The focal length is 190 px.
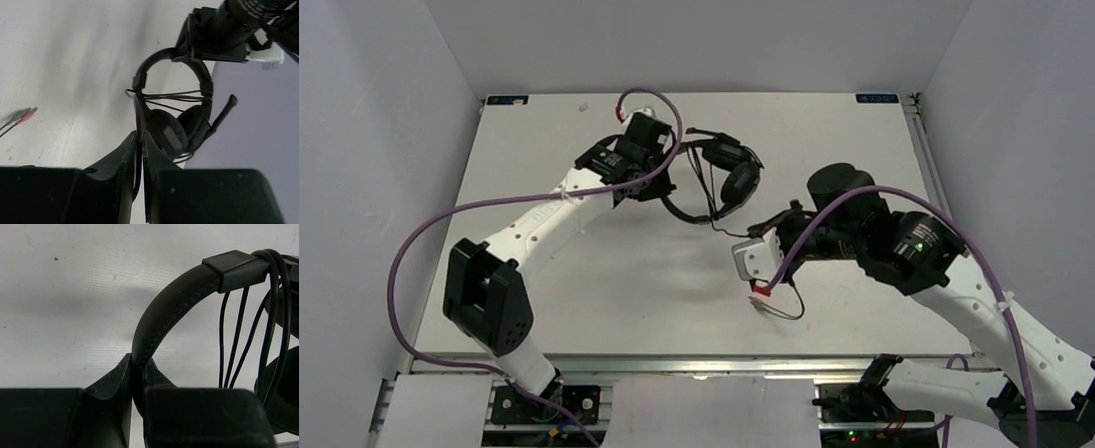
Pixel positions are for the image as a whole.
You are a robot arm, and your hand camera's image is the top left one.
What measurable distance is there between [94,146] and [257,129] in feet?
1.72

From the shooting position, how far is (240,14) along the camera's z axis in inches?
8.26

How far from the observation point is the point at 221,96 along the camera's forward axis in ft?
2.46

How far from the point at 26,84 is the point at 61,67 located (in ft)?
0.23

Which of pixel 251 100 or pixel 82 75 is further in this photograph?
pixel 251 100

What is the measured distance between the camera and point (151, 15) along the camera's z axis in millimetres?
512

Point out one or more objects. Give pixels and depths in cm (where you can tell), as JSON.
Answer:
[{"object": "mic boom", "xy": [221, 116], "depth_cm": 33.9}, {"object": "cord", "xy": [140, 118]}, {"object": "cups", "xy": [177, 125], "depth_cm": 30.2}]

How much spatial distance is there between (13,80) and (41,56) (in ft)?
0.21

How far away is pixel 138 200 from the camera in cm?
9.6

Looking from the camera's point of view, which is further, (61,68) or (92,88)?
(92,88)

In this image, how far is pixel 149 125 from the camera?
0.30m

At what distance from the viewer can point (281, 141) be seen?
0.59 metres

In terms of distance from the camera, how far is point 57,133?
391mm

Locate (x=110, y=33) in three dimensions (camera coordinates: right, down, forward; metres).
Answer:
(-0.090, -0.179, 0.435)

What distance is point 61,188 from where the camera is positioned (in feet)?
0.11

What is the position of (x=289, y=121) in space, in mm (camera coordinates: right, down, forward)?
(430, 29, 585)

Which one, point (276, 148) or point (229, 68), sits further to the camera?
point (229, 68)

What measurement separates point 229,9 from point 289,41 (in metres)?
0.07
